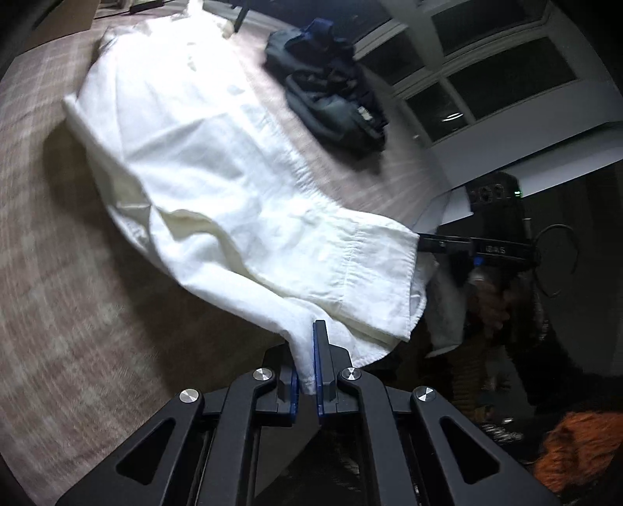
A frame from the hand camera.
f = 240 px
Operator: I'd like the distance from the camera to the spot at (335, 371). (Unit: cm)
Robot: approximately 8.4 cm
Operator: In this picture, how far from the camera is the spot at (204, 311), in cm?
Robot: approximately 17.0 cm
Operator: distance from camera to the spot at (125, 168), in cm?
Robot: approximately 12.8 cm
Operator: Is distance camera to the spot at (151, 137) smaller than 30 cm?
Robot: yep
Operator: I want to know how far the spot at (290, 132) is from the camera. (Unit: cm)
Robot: approximately 29.8 cm
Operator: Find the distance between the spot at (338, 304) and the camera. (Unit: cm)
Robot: approximately 15.6 cm
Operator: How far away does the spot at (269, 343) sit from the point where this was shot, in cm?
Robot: approximately 20.1 cm
